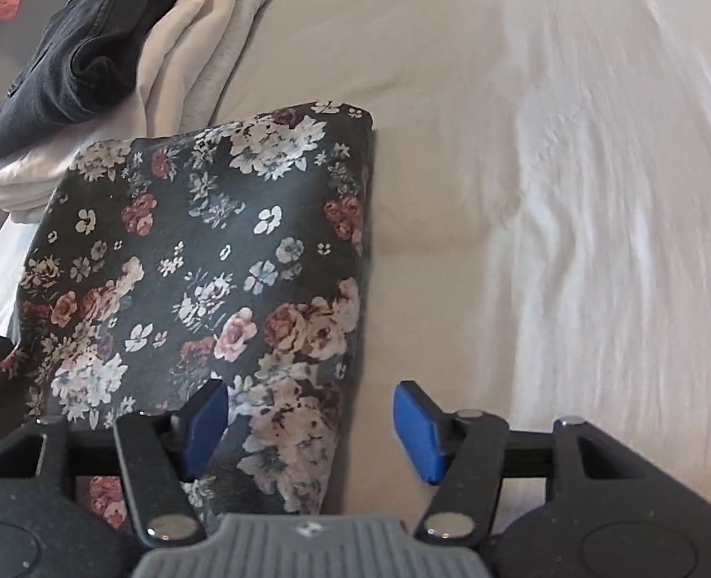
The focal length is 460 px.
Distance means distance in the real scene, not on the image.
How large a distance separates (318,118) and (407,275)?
83 mm

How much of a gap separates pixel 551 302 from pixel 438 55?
0.196 metres

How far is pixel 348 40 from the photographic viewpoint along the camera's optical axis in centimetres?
34.2

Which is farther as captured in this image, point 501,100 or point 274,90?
point 274,90

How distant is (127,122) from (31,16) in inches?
56.15

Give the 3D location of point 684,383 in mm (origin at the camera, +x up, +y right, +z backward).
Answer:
(-36, 126, -144)

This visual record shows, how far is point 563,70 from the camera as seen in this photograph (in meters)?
0.239

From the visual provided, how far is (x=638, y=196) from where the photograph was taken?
186 millimetres

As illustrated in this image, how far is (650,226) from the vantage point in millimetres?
178

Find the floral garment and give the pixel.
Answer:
[201,258]

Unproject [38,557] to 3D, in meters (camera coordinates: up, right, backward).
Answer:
(-0.035, -0.039, -0.042)

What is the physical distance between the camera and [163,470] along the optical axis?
70 millimetres

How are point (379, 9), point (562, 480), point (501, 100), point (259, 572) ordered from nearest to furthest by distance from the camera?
1. point (259, 572)
2. point (562, 480)
3. point (501, 100)
4. point (379, 9)

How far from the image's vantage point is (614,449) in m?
0.078

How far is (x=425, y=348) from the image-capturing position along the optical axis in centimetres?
19.6

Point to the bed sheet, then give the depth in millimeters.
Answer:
(572,106), 225 millimeters

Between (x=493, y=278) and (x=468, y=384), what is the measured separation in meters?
0.048

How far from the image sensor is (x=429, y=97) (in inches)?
10.65

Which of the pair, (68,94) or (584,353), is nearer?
(584,353)
